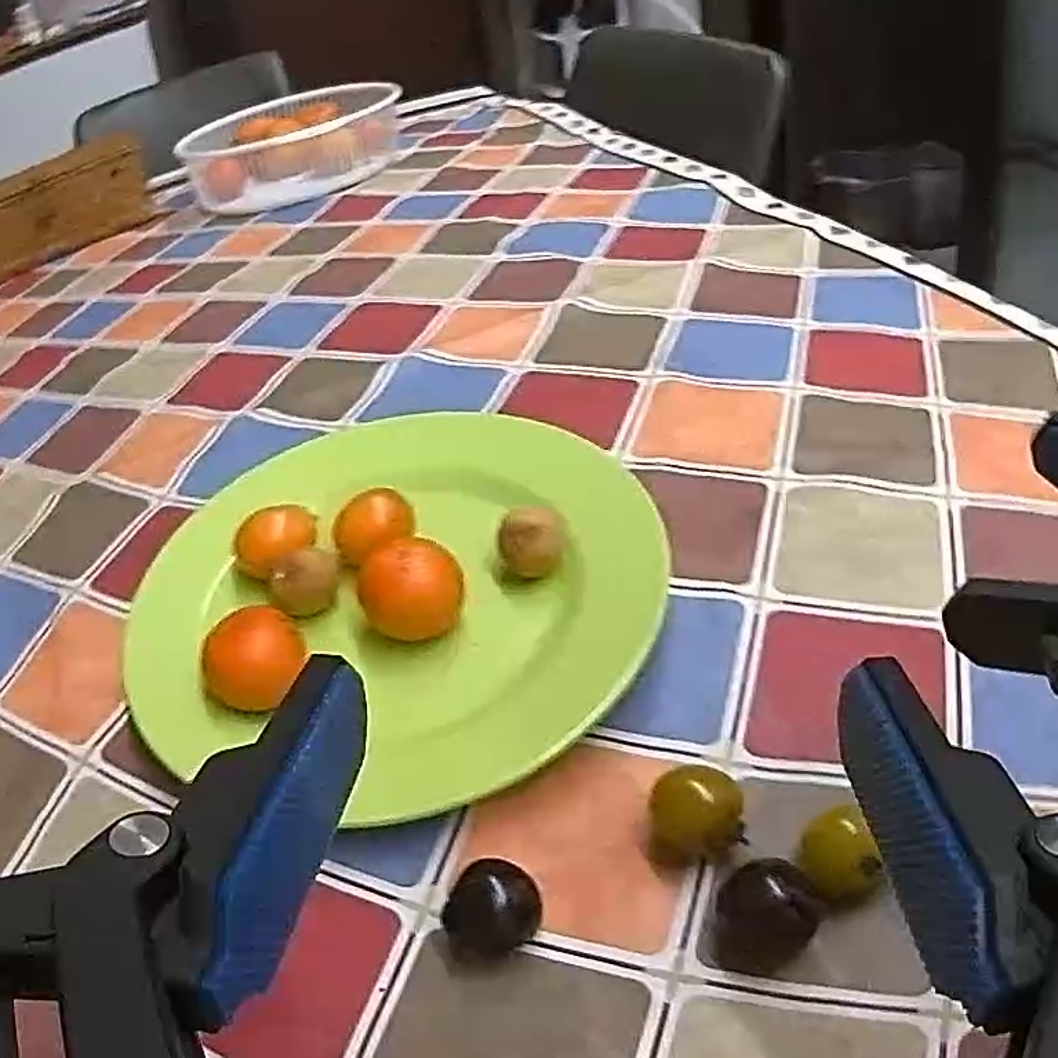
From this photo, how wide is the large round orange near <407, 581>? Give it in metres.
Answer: approximately 0.039 metres
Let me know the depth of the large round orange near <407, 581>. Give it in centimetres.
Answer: approximately 29.5 centimetres
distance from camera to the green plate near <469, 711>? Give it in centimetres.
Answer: approximately 28.1 centimetres
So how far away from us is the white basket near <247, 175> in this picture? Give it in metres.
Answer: approximately 0.785 metres
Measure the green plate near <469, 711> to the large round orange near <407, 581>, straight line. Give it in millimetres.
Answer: approximately 51 millimetres
